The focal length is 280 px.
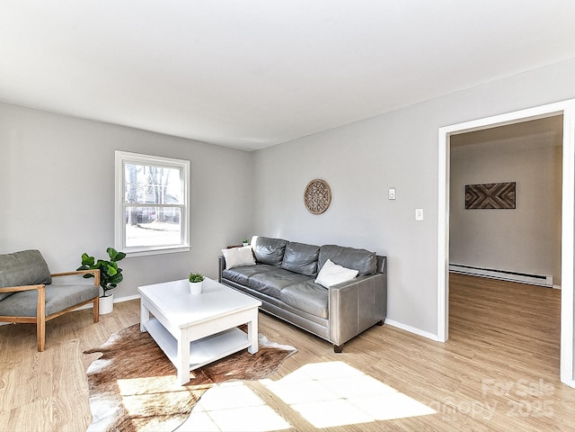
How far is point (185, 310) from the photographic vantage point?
2363mm

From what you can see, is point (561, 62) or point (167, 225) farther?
point (167, 225)

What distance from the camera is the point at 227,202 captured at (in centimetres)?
509

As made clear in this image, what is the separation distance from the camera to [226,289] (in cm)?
301

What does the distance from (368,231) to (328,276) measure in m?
0.82

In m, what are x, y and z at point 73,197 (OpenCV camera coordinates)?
(-2.74, -0.24, 3.56)

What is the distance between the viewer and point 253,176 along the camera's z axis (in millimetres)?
5422

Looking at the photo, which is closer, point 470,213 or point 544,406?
point 544,406

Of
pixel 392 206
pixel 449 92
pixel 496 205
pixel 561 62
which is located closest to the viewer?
pixel 561 62

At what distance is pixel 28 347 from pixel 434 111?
459cm

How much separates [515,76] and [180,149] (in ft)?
13.8

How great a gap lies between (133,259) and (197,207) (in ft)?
4.05

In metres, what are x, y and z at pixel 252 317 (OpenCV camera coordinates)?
(-0.33, 0.93, 2.57)

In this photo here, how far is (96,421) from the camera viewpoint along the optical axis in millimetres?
1716

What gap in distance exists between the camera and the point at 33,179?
3.29m

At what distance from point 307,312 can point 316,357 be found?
438 mm

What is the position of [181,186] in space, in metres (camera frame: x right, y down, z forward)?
(-1.74, -0.48, 4.55)

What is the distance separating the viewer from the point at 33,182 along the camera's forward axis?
3.29 meters

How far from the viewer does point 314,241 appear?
4207mm

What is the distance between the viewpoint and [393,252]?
127 inches

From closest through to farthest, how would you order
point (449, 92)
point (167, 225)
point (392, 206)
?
point (449, 92)
point (392, 206)
point (167, 225)

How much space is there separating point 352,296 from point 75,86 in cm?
334

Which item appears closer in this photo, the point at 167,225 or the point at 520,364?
the point at 520,364
